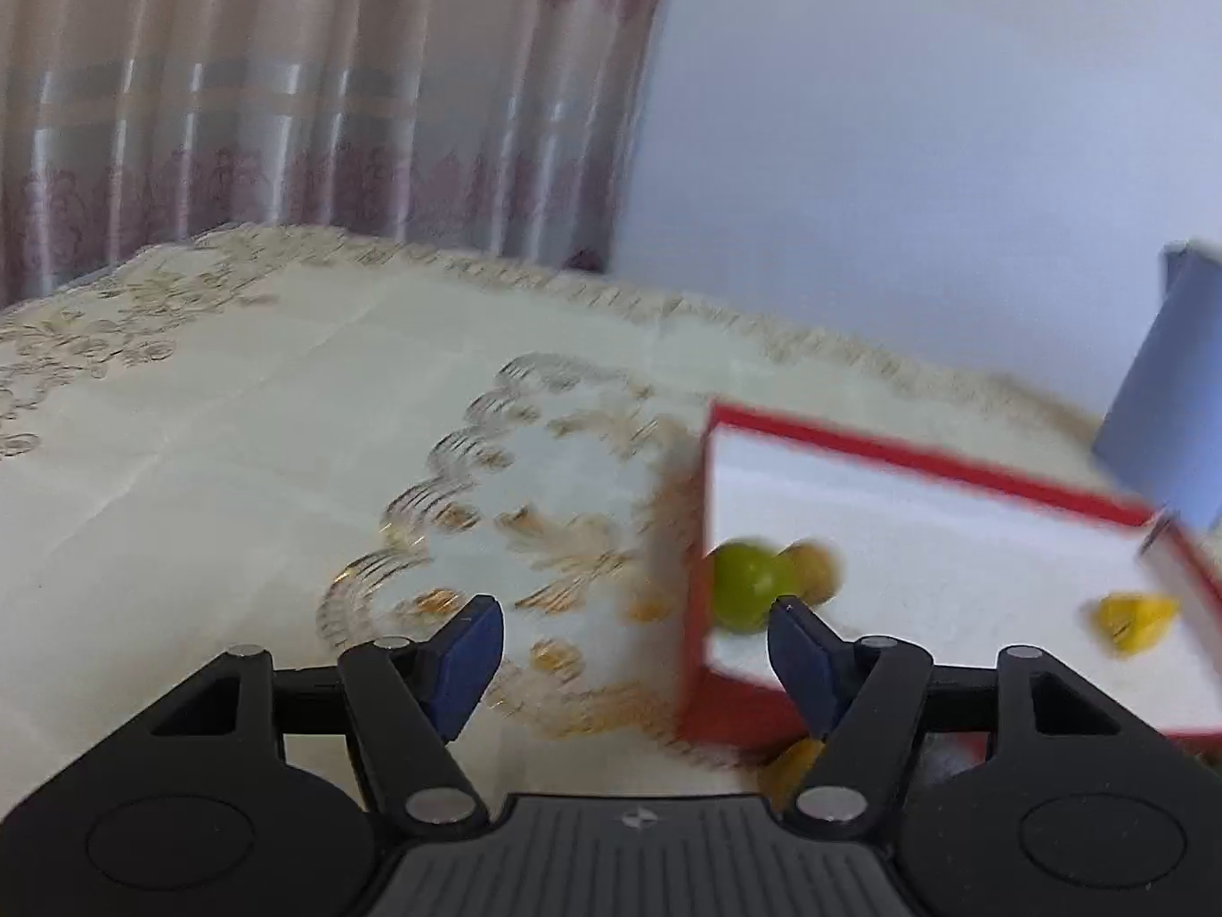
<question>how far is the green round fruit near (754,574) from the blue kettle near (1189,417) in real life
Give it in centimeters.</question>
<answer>47.0cm</answer>
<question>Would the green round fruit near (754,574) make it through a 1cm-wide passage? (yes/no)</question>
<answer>no</answer>
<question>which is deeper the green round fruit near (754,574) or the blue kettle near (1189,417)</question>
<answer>the blue kettle</answer>
